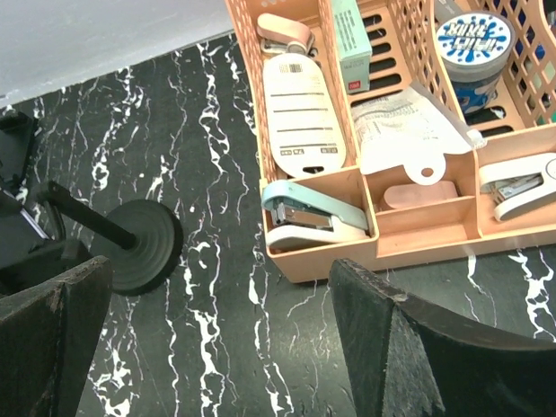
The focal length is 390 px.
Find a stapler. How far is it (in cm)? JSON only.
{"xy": [528, 181], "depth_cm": 30.4}
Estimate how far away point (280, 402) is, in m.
0.342
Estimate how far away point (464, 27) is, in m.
0.341
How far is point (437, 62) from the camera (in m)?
0.322
